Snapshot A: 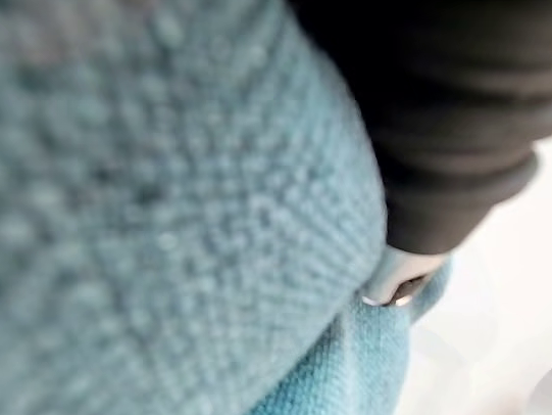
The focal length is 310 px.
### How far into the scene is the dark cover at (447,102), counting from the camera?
0.054 m.

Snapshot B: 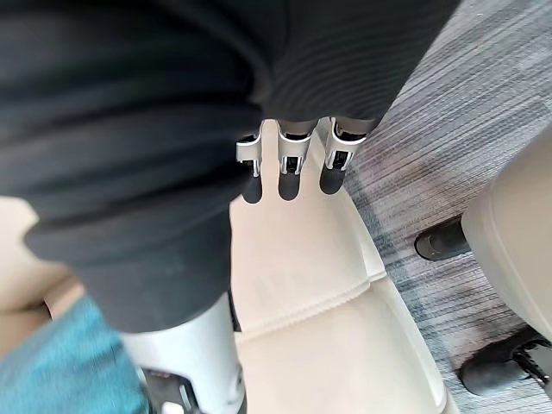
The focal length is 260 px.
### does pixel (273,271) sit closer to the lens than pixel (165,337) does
No.

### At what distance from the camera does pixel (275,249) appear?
0.281 m.

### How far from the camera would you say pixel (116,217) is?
0.049 m.

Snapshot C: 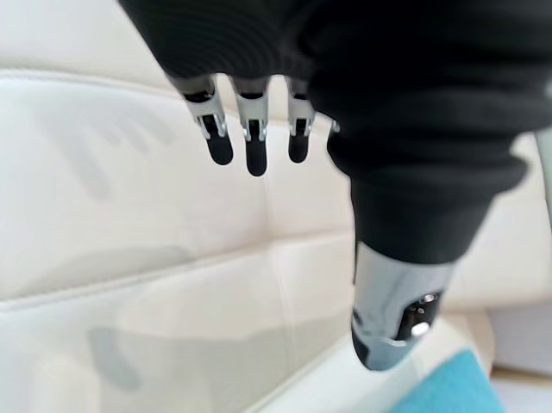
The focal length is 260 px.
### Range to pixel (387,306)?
0.079 m.

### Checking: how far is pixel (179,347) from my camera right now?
0.231 m.

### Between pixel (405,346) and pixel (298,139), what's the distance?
0.126 m.

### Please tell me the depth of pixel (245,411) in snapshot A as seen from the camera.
0.063 m.

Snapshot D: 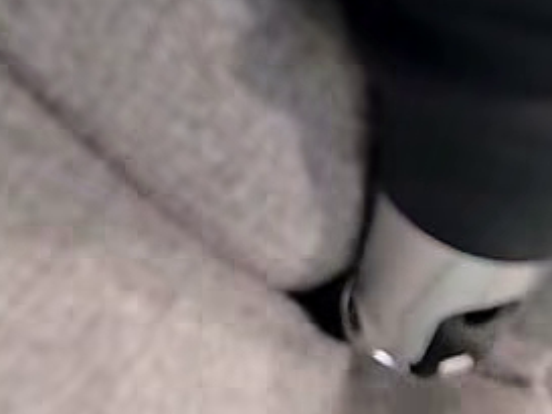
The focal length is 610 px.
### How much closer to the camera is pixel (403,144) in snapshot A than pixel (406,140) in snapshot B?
0.512 m.

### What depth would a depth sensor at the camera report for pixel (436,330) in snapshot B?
0.533 m.

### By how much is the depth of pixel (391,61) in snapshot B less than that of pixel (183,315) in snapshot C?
0.167 m.

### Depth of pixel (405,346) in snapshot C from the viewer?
0.088 m.

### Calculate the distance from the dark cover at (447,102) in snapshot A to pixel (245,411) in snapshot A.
0.071 m.

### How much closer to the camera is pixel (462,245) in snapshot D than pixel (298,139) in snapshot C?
0.099 m.

